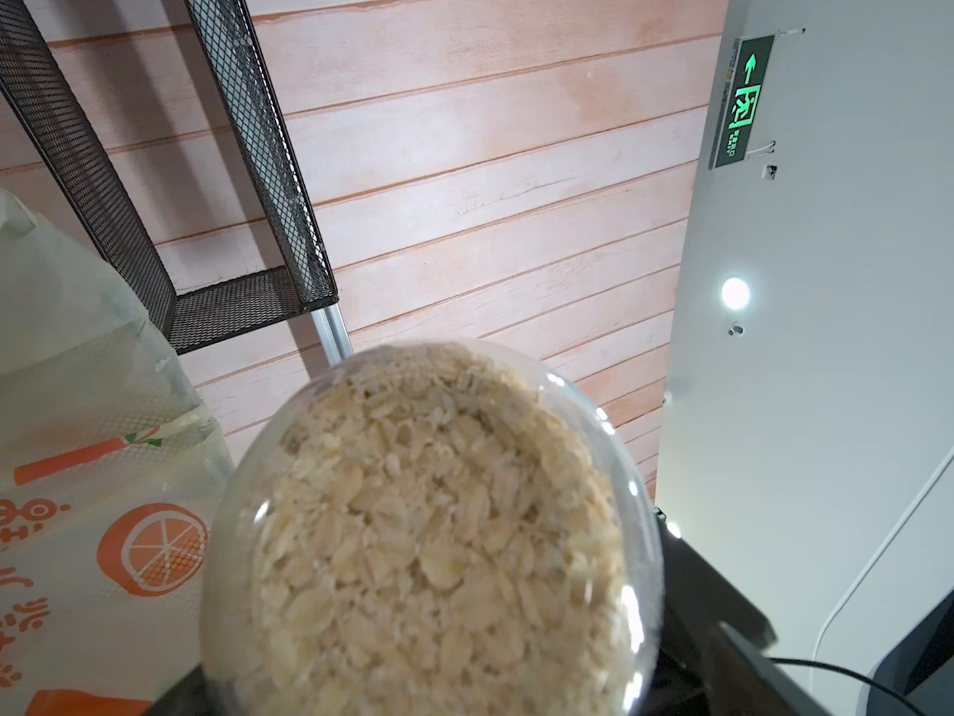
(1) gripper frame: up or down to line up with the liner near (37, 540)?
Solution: Down
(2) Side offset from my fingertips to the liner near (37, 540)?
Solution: Left: 22.9 cm
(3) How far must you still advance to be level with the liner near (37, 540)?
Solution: About 10.8 cm
